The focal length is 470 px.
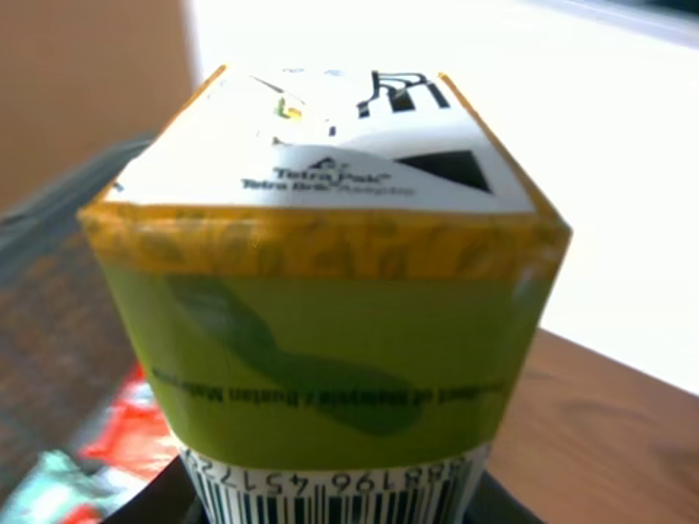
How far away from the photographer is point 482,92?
1.540 ft

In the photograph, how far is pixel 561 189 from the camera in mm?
498

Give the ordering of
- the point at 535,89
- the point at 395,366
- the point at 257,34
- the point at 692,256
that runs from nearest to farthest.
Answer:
the point at 395,366 < the point at 535,89 < the point at 692,256 < the point at 257,34

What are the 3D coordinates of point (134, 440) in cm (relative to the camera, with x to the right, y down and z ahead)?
(-20.8, 17.2, 44.2)

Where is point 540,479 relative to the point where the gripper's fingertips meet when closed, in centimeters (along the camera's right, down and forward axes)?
(21.6, 20.5, 43.4)

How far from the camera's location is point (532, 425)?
0.57 m

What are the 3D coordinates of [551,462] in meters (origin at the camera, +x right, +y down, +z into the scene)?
(0.225, 0.224, 0.542)

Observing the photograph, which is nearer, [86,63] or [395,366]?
[395,366]

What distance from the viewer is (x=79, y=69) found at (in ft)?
1.85

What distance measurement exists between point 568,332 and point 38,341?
0.58 meters

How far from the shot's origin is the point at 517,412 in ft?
1.89

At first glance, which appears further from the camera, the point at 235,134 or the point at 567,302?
the point at 567,302

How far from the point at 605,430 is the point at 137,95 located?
0.74m

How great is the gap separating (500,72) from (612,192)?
0.531ft

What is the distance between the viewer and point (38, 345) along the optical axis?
0.34 meters

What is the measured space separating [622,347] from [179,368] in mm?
654

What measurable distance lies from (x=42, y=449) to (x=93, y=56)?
46.2 centimetres

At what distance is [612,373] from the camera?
623 millimetres

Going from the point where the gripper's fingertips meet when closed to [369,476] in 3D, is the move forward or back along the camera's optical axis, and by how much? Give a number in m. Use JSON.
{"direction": "back", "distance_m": 0.038}

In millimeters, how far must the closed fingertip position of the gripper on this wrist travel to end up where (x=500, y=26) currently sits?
431

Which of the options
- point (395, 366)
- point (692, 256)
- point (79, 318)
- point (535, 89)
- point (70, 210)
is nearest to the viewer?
point (395, 366)

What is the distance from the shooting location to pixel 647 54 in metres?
0.39

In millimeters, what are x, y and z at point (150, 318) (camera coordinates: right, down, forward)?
(-22, 6, 51)

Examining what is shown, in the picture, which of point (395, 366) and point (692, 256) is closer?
point (395, 366)

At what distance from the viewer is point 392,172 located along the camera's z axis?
0.180 feet

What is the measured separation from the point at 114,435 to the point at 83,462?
3.5 centimetres

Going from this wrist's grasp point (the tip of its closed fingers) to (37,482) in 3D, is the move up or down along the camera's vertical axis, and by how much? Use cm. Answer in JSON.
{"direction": "down", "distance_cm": 16.9}
